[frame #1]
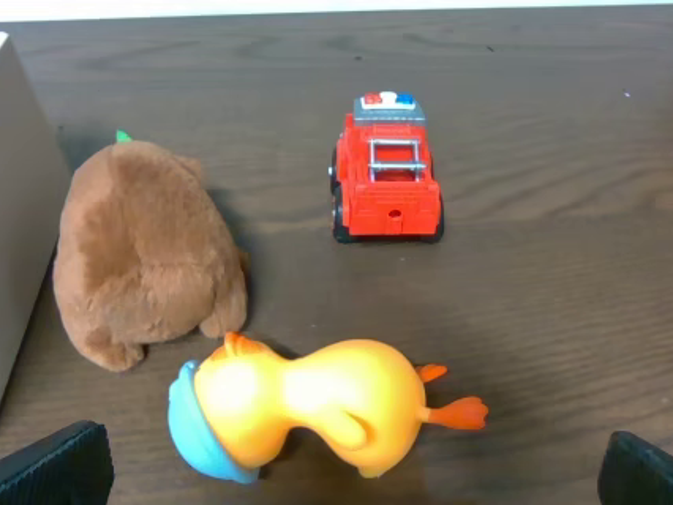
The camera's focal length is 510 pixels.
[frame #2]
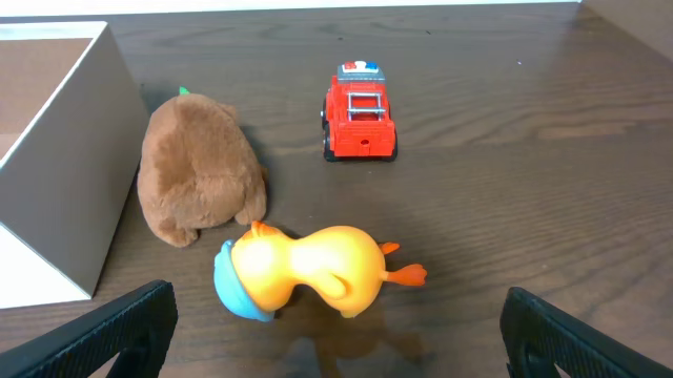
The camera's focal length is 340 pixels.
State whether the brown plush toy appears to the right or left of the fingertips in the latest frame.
Left
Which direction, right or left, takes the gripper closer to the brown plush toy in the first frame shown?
Left
